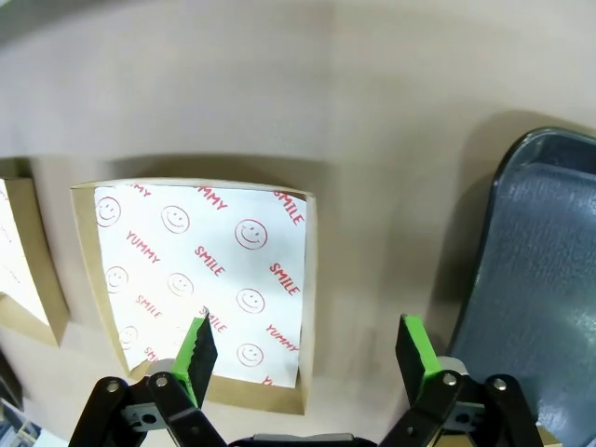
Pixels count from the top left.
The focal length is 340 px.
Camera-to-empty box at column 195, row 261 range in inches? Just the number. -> 7
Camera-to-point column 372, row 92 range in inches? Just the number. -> 6
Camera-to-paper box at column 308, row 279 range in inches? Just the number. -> 7
